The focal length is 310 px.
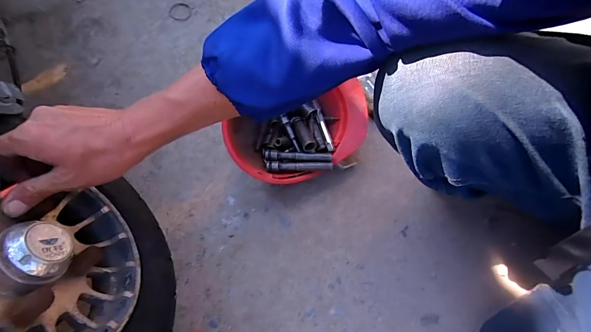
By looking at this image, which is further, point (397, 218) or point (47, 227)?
point (397, 218)

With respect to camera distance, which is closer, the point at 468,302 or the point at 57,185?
the point at 57,185

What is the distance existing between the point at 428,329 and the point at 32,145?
60.8cm

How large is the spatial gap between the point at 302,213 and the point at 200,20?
1.966 ft

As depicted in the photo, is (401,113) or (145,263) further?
(145,263)

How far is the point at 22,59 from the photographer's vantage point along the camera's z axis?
844 mm

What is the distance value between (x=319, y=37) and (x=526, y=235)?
1.822 ft

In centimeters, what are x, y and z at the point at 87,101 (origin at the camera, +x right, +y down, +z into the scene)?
(-50.5, -15.7, 75.6)

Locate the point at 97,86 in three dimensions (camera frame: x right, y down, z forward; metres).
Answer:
(-0.504, -0.203, 0.792)

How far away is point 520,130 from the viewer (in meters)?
0.26

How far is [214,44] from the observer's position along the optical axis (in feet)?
0.96

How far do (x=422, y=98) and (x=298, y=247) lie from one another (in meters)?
0.42

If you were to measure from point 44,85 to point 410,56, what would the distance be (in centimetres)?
94.0

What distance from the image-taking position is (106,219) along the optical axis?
387mm

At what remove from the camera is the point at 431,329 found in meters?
0.54

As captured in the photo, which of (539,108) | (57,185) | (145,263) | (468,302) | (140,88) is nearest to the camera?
(539,108)

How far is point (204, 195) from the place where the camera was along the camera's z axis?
2.195 ft

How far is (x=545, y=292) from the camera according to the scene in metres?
0.47

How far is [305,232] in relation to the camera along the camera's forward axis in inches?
24.49

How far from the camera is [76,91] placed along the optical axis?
77.8cm

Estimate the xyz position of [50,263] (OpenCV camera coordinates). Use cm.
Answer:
(-22.1, 8.8, 28.1)

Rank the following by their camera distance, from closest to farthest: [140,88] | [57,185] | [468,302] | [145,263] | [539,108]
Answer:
1. [539,108]
2. [57,185]
3. [145,263]
4. [468,302]
5. [140,88]

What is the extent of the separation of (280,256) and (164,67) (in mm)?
570
